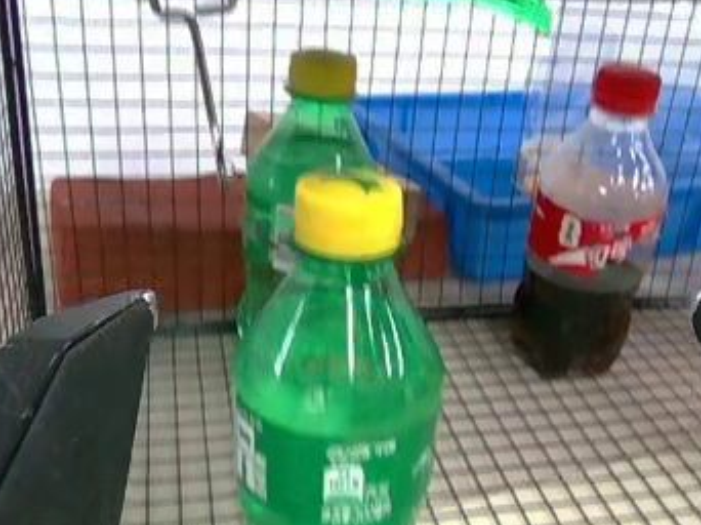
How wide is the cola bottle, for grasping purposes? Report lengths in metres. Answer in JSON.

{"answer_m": 0.059}

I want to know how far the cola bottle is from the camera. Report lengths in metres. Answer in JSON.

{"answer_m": 0.378}

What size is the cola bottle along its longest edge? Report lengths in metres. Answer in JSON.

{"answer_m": 0.155}

